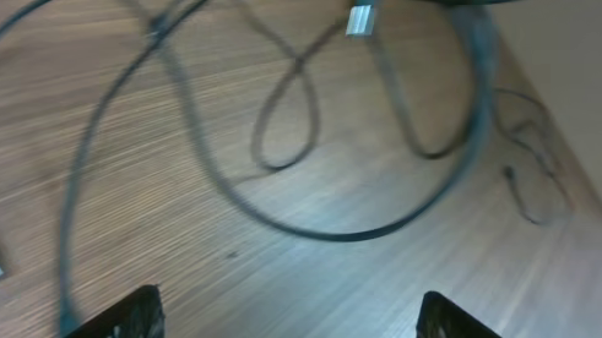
What's the z-distance of pixel x=238, y=10 from the camera? In millimetres, please. Roughly is fine.
=> around 407 millimeters
What's the z-distance of pixel x=562, y=301 from the camera? In millimetres, please. Roughly is fine.
=> around 570 millimeters
Which is the far one, pixel x=234, y=58 or pixel x=162, y=147?
=> pixel x=234, y=58
Tell me the distance from the viewpoint to pixel x=386, y=39. In millimetres, please. Roughly is fine.
=> around 553 millimeters
How far does pixel x=554, y=239 lie from the point of view of this shot? In millimetres, please. Roughly is fine.
=> around 624 millimeters
I want to know how far pixel x=482, y=0 is from the camera. In millimetres, please. Roughly is fine.
=> around 822 millimeters
